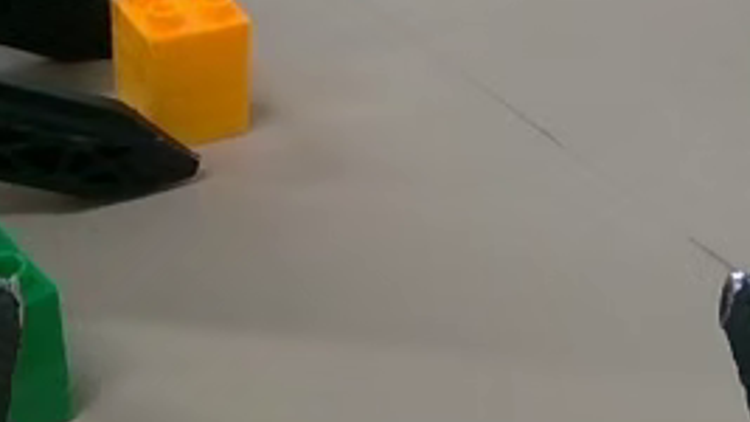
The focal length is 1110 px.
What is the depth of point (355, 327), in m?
0.26
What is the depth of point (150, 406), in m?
0.24
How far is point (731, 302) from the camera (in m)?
0.10
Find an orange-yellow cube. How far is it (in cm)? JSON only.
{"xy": [178, 32], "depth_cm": 30.3}
